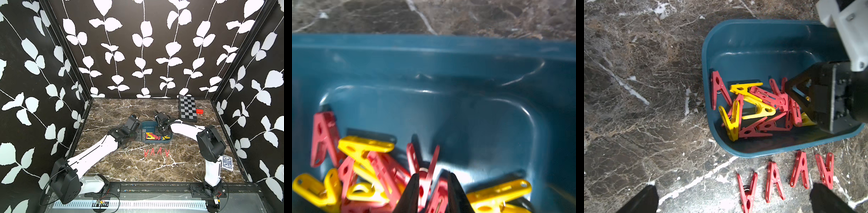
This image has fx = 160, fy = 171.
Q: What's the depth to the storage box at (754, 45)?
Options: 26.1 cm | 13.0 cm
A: 26.1 cm
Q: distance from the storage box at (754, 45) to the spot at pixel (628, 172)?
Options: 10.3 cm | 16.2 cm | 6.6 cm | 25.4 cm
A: 25.4 cm
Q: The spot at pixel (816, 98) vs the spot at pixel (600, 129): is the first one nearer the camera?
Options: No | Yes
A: Yes
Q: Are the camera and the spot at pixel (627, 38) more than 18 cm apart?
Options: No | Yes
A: Yes
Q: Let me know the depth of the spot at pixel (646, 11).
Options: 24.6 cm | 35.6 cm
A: 24.6 cm
